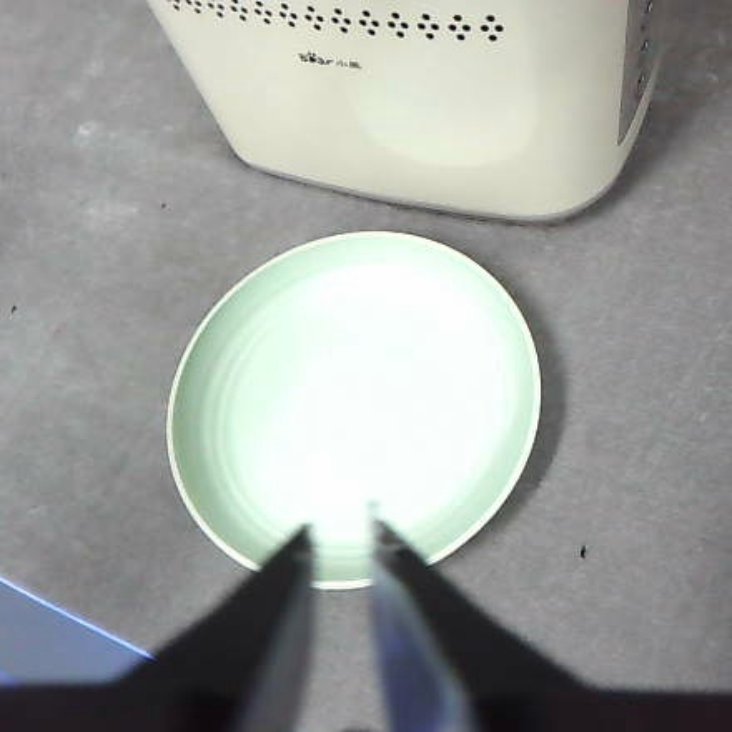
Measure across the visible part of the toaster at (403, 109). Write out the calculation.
Real size ≈ 23.6 cm
Edge pixels: (210, 109), (644, 109)
Size in pixels = 644 − 210 = 434 px
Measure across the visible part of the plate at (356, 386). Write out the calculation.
Real size ≈ 19.8 cm
Edge pixels: (171, 469), (534, 348)
Size in pixels = √((534 − 171)² + (469 − 348)²) = 383 px
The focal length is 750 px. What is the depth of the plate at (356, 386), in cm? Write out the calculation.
Distance = focal length × real size / size in pixels = 750 × 19.8 / 383 = 38.8 cm
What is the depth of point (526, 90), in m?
0.32
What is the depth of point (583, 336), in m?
0.39
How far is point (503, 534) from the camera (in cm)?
36.5
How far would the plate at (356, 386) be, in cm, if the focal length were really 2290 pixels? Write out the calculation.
Distance = focal length × real size / size in pixels = 2290 × 19.8 / 383 = 118.4 cm
